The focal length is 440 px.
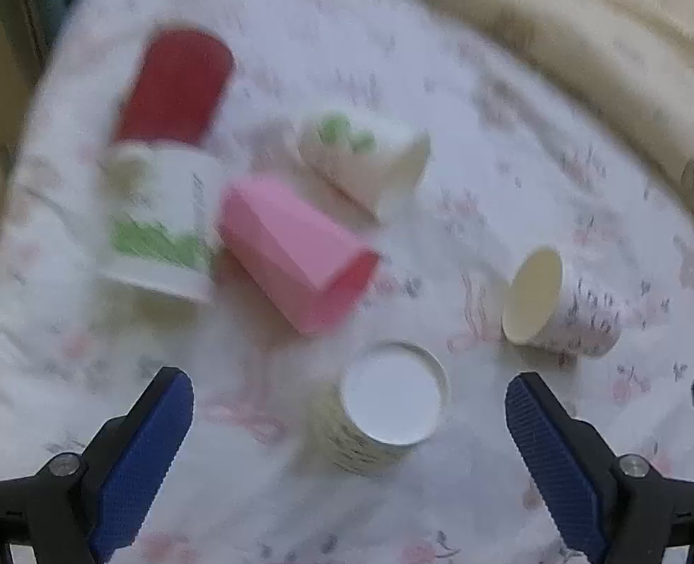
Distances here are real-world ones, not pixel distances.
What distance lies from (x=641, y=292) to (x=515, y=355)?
156 mm

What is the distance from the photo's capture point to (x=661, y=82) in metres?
0.382

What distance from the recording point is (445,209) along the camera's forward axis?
341mm

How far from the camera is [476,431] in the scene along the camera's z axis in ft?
0.860

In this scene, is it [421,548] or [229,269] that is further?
[229,269]

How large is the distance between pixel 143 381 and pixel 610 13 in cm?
71.0

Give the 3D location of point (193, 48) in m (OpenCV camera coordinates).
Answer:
(-0.119, -0.178, 0.286)

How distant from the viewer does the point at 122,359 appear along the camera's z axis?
9.46 inches

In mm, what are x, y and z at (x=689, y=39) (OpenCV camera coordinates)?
(552, -377, 452)

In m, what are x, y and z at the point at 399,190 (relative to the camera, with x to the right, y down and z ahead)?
(0.039, -0.068, 0.319)

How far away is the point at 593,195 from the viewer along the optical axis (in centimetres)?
37.0

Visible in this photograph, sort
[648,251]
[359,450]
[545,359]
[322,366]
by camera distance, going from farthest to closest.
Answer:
[648,251], [545,359], [322,366], [359,450]

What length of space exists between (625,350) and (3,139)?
114.7 centimetres

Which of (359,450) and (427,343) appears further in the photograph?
(427,343)

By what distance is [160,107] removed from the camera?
10.66 inches

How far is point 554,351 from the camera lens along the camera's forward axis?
29.7 centimetres

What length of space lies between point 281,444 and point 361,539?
2.91 inches

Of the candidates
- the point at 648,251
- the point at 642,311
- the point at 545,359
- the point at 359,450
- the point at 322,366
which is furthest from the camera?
the point at 648,251

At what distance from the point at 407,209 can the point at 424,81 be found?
0.179 meters

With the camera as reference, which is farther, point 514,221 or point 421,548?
point 514,221

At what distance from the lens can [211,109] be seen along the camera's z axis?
31.0 cm

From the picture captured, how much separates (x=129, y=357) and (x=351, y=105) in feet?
0.948

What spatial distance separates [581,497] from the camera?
0.069 m
